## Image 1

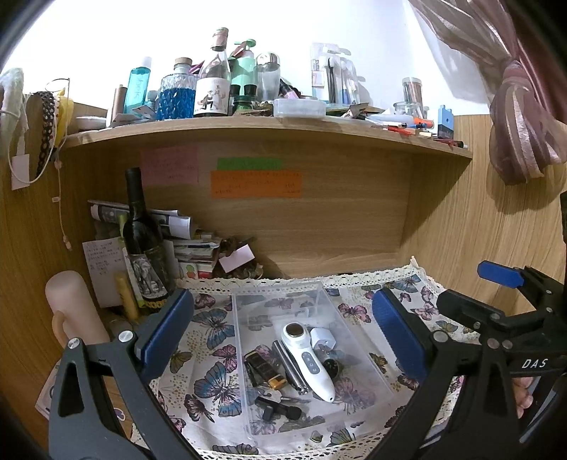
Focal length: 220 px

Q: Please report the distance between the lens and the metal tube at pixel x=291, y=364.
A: Approximately 0.272m
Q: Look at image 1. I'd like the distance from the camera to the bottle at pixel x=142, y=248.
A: Approximately 0.295m
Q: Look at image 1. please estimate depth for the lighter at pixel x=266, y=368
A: Approximately 0.264m
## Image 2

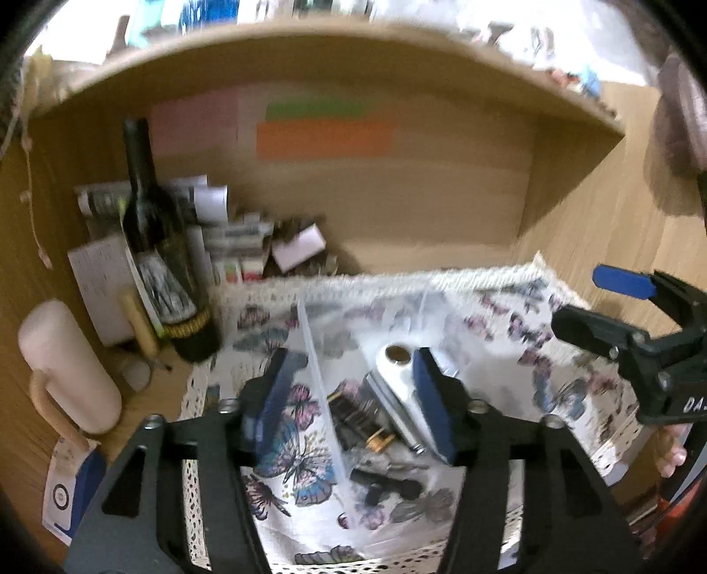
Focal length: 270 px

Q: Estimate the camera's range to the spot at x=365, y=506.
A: Approximately 0.168m
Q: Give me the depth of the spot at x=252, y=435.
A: Approximately 0.067m
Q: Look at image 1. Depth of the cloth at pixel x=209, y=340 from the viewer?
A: Approximately 0.321m
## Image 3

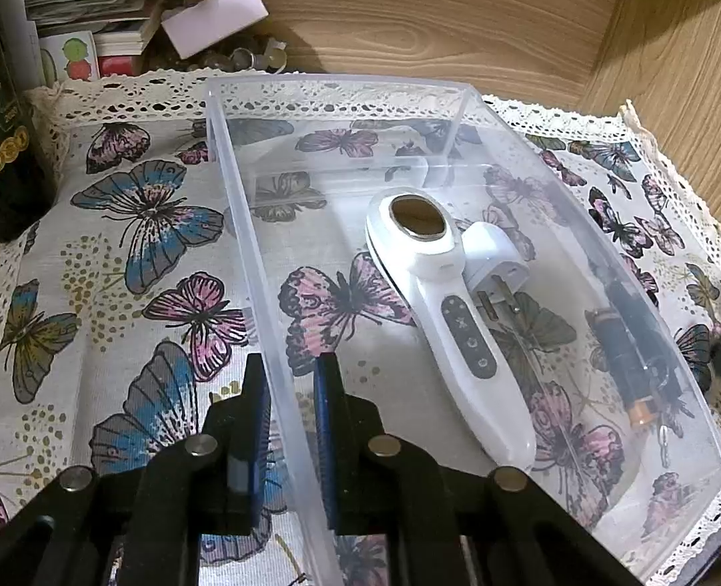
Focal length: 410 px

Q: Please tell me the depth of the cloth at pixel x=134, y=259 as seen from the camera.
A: Approximately 0.188m
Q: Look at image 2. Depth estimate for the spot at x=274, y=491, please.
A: Approximately 0.173m
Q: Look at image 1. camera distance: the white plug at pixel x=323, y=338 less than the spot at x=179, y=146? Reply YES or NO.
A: YES
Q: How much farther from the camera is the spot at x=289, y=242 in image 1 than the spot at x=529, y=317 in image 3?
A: 0.314m
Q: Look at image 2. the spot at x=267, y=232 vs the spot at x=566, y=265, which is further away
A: The spot at x=566, y=265
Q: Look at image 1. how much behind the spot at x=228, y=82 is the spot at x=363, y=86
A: Approximately 0.195m
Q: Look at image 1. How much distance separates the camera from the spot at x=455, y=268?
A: Approximately 0.367m
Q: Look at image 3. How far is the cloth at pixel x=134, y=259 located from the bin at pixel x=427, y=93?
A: Approximately 0.193m
